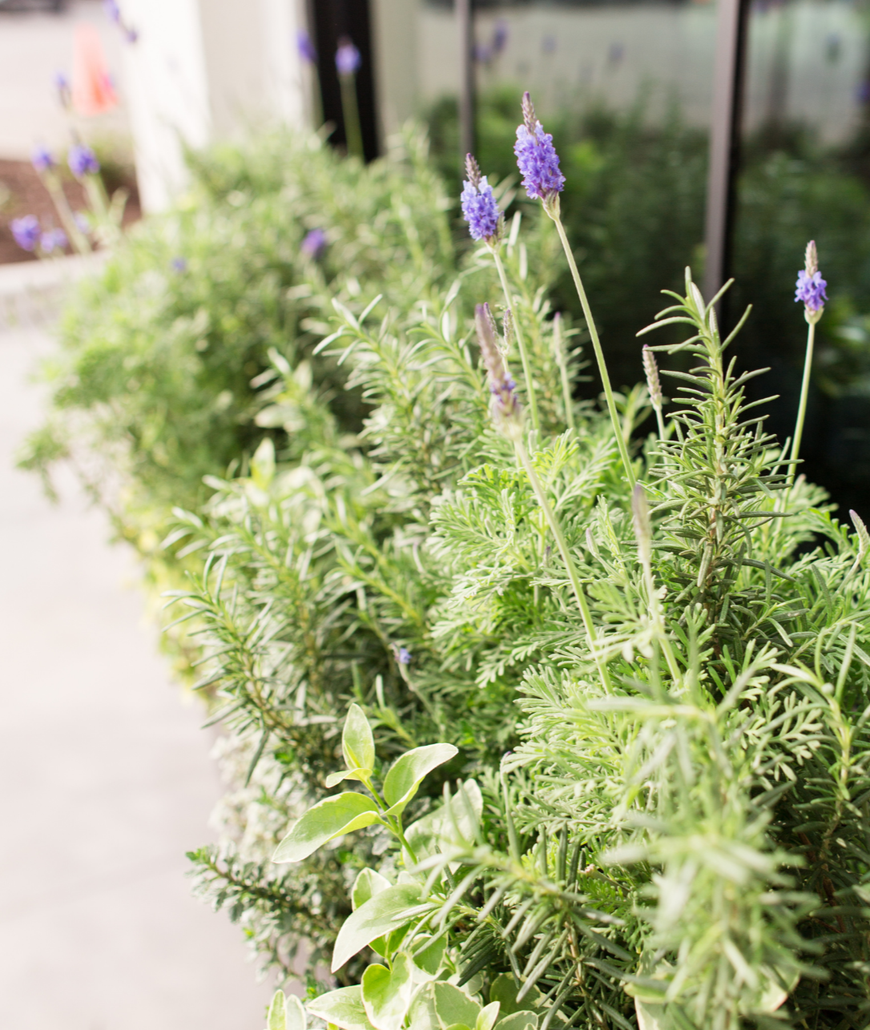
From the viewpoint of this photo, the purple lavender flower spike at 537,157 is 18.7 inches away.
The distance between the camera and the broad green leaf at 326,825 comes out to 21.0 inches.
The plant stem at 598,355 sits 18.8 inches from the camera.
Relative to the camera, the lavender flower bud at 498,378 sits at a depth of 16.5 inches.
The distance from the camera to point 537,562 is 21.7 inches.
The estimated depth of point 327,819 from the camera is 21.1 inches.
